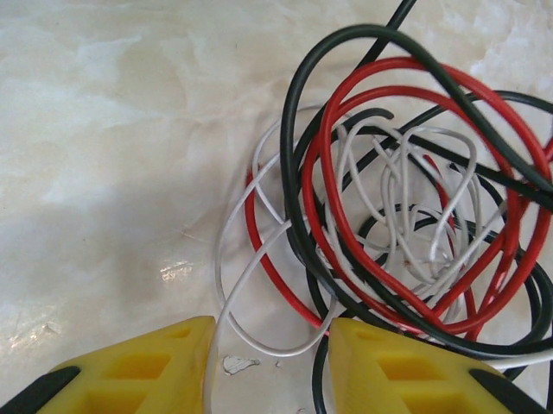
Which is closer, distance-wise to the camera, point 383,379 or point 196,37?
point 383,379

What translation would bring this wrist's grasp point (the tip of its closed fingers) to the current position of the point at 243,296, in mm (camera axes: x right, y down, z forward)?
(-10, -6, 18)

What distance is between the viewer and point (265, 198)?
0.12m

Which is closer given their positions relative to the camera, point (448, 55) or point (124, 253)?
point (124, 253)

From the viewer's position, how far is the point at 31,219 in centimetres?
9.2

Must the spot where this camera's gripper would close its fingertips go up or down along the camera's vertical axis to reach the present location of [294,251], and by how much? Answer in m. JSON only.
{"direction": "up", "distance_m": 0.020}

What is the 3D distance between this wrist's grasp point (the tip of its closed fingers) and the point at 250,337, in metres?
0.02

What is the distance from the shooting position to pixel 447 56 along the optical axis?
0.19 meters

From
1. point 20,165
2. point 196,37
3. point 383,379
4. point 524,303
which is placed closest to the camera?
point 383,379

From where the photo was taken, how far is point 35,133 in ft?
0.32

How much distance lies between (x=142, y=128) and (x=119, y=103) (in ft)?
0.04

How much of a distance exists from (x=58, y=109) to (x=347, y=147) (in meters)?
0.09

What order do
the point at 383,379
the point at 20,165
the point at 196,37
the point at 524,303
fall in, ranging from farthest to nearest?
the point at 524,303
the point at 196,37
the point at 20,165
the point at 383,379

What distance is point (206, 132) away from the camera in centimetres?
11.8

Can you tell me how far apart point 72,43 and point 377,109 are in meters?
0.11

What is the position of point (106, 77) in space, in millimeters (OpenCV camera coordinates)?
(-52, -42, 107)

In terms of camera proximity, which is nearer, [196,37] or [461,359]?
[461,359]

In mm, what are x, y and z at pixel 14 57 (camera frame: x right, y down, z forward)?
(-74, -44, 97)

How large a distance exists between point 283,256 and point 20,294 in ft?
0.25

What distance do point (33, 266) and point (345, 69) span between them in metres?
0.14

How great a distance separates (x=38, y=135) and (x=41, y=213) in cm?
2.3

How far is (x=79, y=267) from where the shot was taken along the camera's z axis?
0.309ft

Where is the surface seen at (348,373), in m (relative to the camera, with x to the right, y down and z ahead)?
(0.017, 0.037, 0.076)

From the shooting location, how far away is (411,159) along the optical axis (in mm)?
155

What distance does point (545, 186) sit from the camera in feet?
0.29

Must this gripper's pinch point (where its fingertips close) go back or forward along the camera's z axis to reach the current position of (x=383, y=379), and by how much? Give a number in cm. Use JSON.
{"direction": "back", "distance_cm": 3.2}

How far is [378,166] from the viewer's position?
5.81 inches
